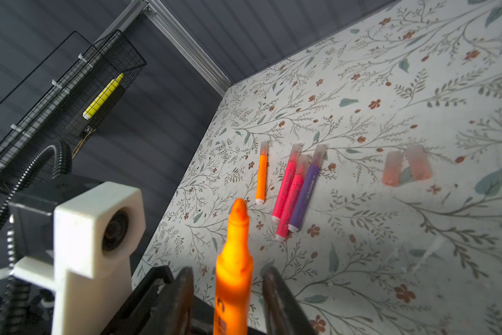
| the pen caps lateral position vs fingertips | right by 21.2 centimeters |
| forward gap from fingertips along the gripper's pointing direction to the pen caps | 14.4 centimeters |
